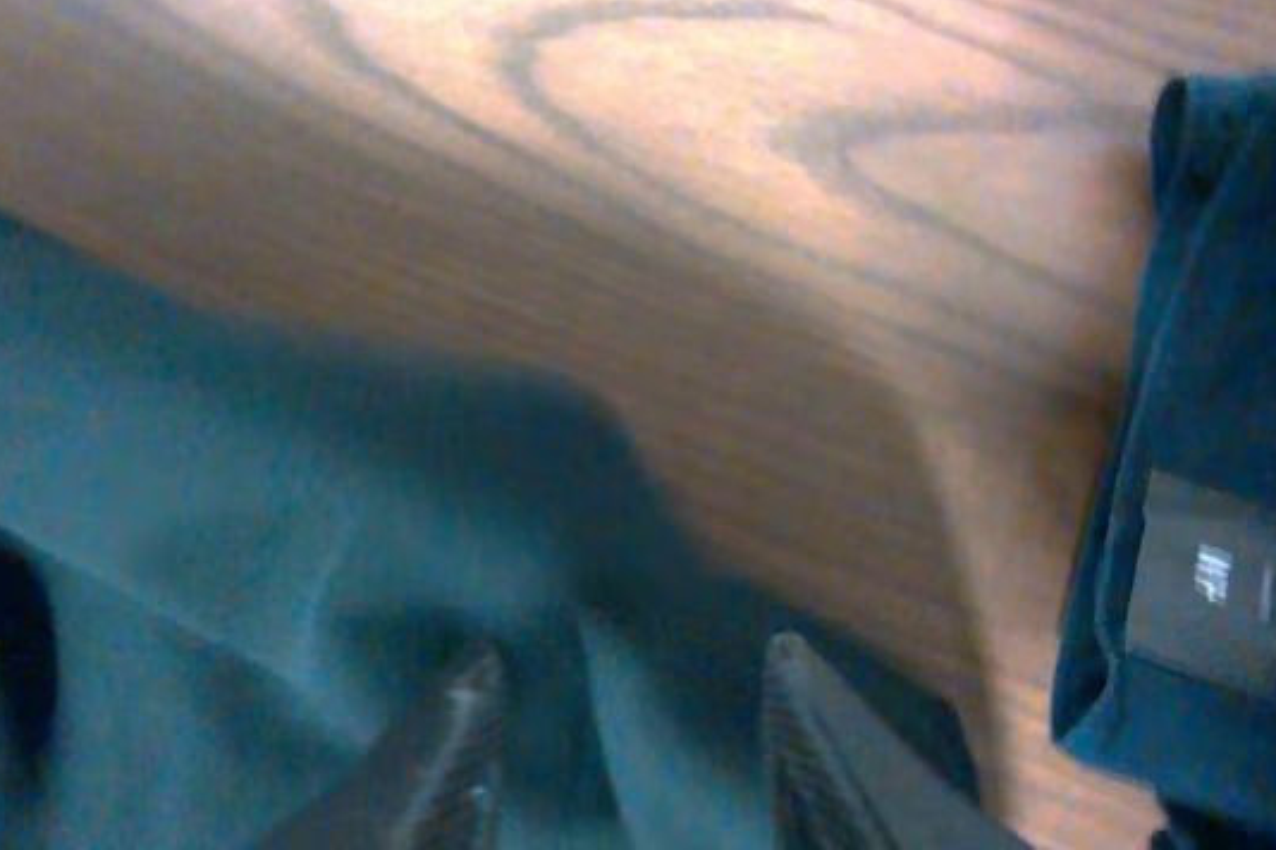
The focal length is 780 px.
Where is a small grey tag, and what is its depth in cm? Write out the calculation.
Pixel: (1217, 564)
Endpoints: (1202, 679), (1231, 497)
Apparent size = sqrt((1231 - 1202)**2 + (679 - 497)**2) = 184 px
Actual size ~ 3.9 cm
Depth = focal length * actual size / apparent size = 780 * 3.9 / 184 = 16.5 cm
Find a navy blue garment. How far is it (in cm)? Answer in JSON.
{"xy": [1265, 364], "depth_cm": 16.5}
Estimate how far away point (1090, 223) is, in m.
0.22
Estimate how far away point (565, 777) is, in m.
0.20
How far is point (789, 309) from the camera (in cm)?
22.7
